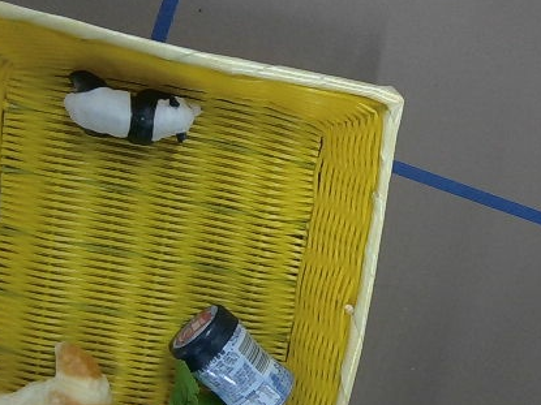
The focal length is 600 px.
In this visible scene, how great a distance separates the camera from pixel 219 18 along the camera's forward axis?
425 mm

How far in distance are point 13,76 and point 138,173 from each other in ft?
0.34

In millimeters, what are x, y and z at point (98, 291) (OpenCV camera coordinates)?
(-125, 64, 450)

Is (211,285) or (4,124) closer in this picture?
(4,124)

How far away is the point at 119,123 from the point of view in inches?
15.11

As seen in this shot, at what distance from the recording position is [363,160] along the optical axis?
1.292ft

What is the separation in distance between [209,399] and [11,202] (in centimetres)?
19.4

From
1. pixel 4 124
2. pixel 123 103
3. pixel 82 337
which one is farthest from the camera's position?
pixel 82 337

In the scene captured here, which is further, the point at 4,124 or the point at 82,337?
the point at 82,337

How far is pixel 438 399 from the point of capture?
498 mm

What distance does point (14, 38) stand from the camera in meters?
0.38

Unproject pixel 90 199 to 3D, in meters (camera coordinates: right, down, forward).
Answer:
(-0.126, -0.002, 0.436)

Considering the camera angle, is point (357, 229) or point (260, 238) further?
point (260, 238)

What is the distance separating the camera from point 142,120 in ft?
1.26

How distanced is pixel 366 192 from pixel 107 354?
0.23 m

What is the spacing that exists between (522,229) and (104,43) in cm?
34.3

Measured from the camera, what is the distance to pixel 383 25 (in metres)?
0.43

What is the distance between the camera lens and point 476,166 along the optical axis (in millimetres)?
461

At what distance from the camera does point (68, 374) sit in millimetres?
425

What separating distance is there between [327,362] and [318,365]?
0.043 ft

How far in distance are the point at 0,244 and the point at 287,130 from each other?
0.21m

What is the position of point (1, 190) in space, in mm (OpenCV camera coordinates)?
(-184, -8, 427)

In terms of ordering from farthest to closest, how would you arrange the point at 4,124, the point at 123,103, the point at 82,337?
the point at 82,337, the point at 4,124, the point at 123,103
